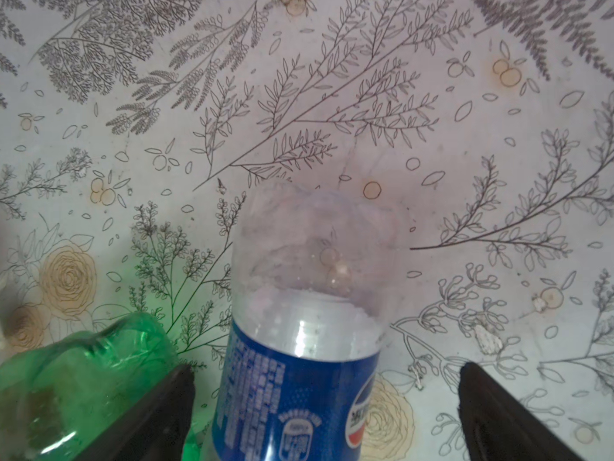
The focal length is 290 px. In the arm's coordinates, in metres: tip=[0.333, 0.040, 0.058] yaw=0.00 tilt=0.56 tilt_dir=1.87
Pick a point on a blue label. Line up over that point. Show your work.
Blue label: pixel (289, 420)
Going straight down, the gripper lands at: (323, 382)
Error right in the picture ≈ -0.008 m
Error up in the picture ≈ -0.006 m
Picture right, in the arm's axes = (cos(yaw), sin(yaw)) = (cos(0.00), sin(0.00)) = (1.000, 0.000)
Picture up, in the arm's axes = (-sin(yaw), cos(yaw)) = (0.000, 1.000)
Move = error right * picture right + error up * picture up = -0.008 * (1.000, 0.000) + (-0.006) * (0.000, 1.000) = (-0.008, -0.006) m
New position = tip + move = (0.333, 0.040) + (-0.008, -0.006) = (0.325, 0.034) m
Distance to move = sqrt((-0.008)^2 + (-0.006)^2) = 0.010 m
Lined up to begin with (within 0.02 m)? 0.010 < 0.02, so yes
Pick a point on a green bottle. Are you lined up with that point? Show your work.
Green bottle: pixel (66, 387)
Going straight down, the gripper lands at: (323, 382)
Error right in the picture ≈ -0.100 m
Error up in the picture ≈ -0.010 m
Picture right, in the arm's axes = (cos(yaw), sin(yaw)) = (cos(0.00), sin(0.00)) = (1.000, 0.000)
Picture up, in the arm's axes = (-sin(yaw), cos(yaw)) = (0.000, 1.000)
Move = error right * picture right + error up * picture up = -0.100 * (1.000, 0.000) + (-0.010) * (0.000, 1.000) = (-0.100, -0.010) m
New position = tip + move = (0.333, 0.040) + (-0.100, -0.010) = (0.233, 0.030) m
Distance to move = sqrt((-0.100)^2 + (-0.010)^2) = 0.100 m
Lined up (within 0.02 m)? 0.100 >= 0.02, so no
